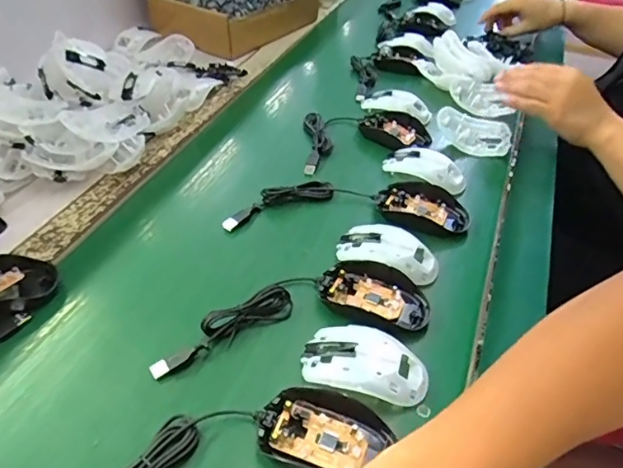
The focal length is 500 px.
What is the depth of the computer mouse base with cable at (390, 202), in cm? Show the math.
Edges: (230, 216), (470, 219)
Actual size ≈ 27.1 cm
Size in pixels = √((470 - 230)² + (219 - 216)²) = 240 px
Distance from the camera = focal length × actual size / size in pixels = 500 × 27.1 / 240 = 56.5 cm
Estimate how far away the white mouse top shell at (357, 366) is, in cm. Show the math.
Edges: (304, 345), (429, 378)
Actual size ≈ 10.5 cm
Size in pixels = √((429 - 304)² + (378 - 345)²) = 129 px
Distance from the camera = focal length × actual size / size in pixels = 500 × 10.5 / 129 = 40.7 cm
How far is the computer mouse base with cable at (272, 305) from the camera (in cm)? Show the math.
Edges: (149, 367), (429, 317)
Actual size ≈ 26.0 cm
Size in pixels = √((429 - 149)² + (367 - 317)²) = 284 px
Distance from the camera = focal length × actual size / size in pixels = 500 × 26.0 / 284 = 45.8 cm
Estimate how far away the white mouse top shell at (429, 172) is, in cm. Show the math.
Edges: (384, 159), (465, 187)
Actual size ≈ 10.5 cm
Size in pixels = √((465 - 384)² + (187 - 159)²) = 86 px
Distance from the camera = focal length × actual size / size in pixels = 500 × 10.5 / 86 = 61.0 cm
